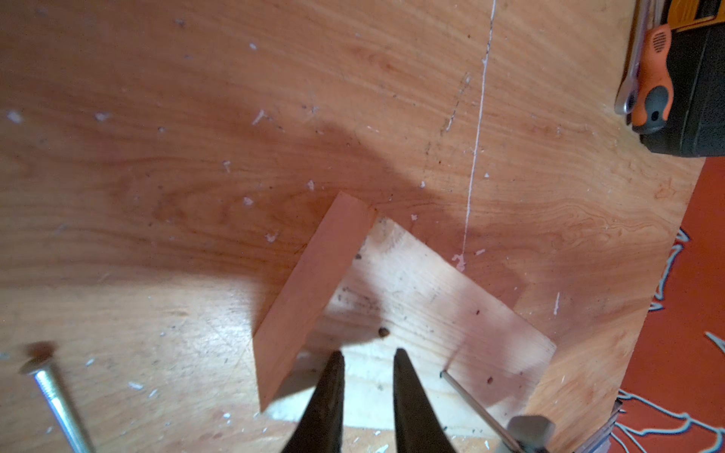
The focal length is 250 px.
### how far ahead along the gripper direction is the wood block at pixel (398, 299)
1.6 cm in the pointing direction.

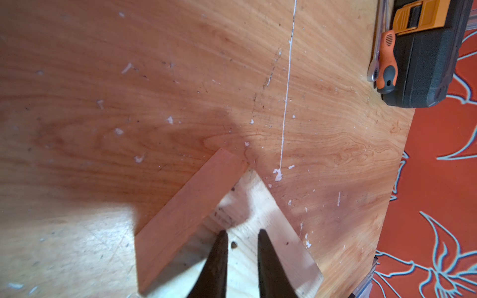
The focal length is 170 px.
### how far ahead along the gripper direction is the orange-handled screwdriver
21.2 cm in the pointing direction.

